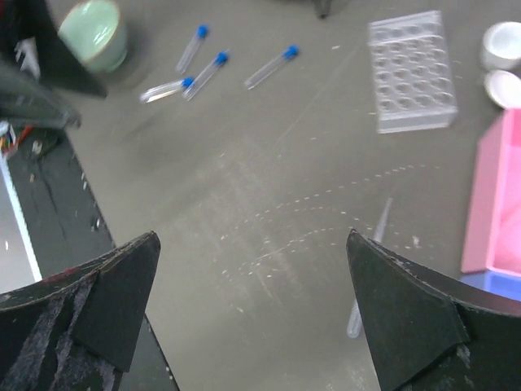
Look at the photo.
1. Along the gripper's pointing direction, would the pink tray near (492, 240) lie beyond a 11 centimeters advance? Answer yes or no.
No.
2. If the gripper moves 50 centimeters in the direction it points, is it still short of the blue cap near (291, 52), or not? Answer yes or no.
No.
3. Right or left: which way to slide the gripper toward the blue cap near (291, 52)?
Right.
